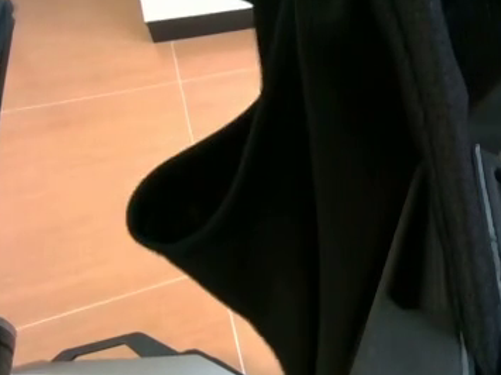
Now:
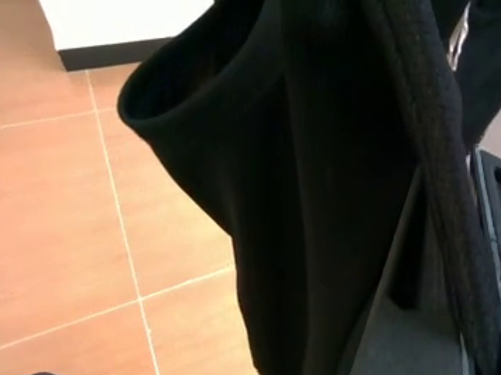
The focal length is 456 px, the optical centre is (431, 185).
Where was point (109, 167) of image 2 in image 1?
[188, 136]
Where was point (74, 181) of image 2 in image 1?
[157, 149]
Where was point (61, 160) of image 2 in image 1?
[146, 129]
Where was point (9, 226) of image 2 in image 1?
[103, 190]
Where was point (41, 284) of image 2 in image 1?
[132, 246]
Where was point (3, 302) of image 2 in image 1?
[101, 261]
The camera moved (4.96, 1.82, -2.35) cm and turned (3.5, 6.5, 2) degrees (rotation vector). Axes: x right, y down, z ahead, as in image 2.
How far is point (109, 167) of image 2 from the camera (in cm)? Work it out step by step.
Match in image 1: (188, 136)
Lens distortion: too large to triangulate
Depth by eye: about 143.2 cm
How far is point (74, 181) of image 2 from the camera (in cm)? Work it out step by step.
Match in image 1: (157, 149)
Lens distortion: too large to triangulate
Depth by eye: about 137.2 cm
